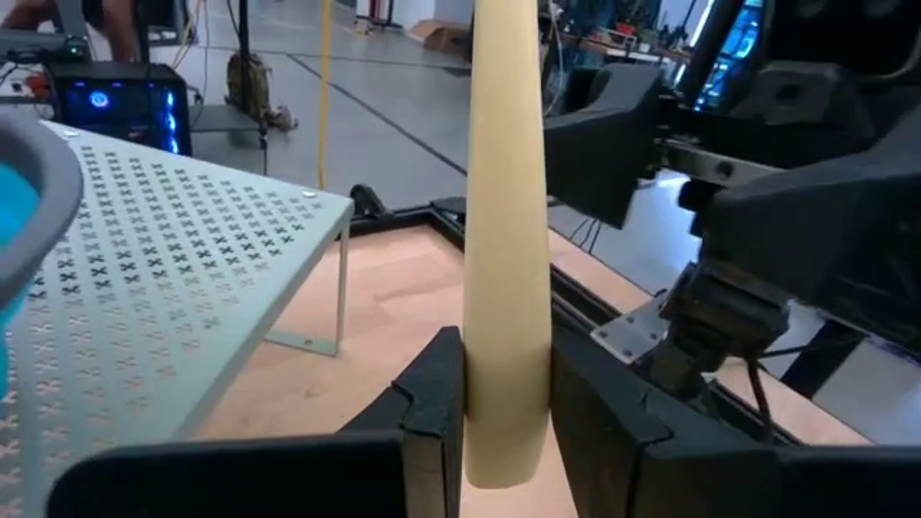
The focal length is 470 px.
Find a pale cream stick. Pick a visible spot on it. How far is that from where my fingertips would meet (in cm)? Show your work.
Where the fingertips would meet: at (507, 345), depth ≈ 11.0 cm
Pale cream stick: at (507, 256), depth ≈ 9.0 cm
Ahead = object depth − fingertip depth = 9.0 − 11.0 = -2.0 cm
Right of the fingertips ≈ -0.2 cm
Down from the fingertips ≈ -2.0 cm
Straight-line distance = √(ahead² + right² + down²) = √((-2.0)² + (-0.2)² + (-2.0)²) = 2.8 cm
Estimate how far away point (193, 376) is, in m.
0.181
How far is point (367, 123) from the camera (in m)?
3.780
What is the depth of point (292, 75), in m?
4.389
